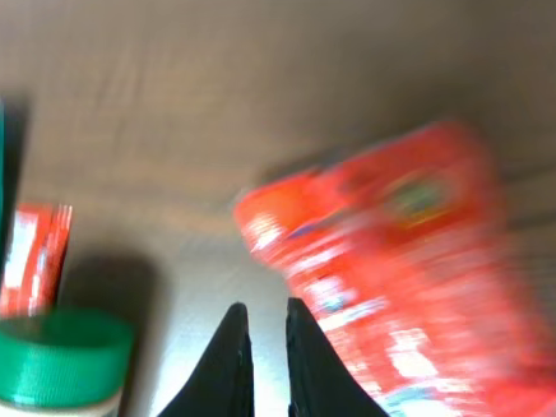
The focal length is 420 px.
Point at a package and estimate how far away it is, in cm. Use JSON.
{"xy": [33, 268], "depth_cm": 22.3}
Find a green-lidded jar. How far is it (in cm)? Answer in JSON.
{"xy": [52, 355], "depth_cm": 16.4}
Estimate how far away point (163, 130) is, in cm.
22.9
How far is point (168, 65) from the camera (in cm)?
23.2
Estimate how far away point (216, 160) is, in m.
0.222
